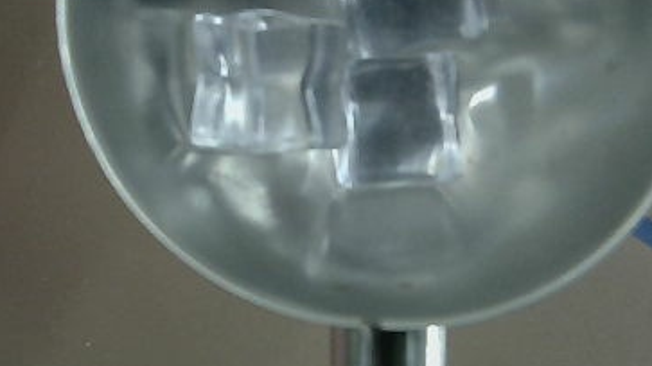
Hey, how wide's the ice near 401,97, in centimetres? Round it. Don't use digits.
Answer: Two centimetres
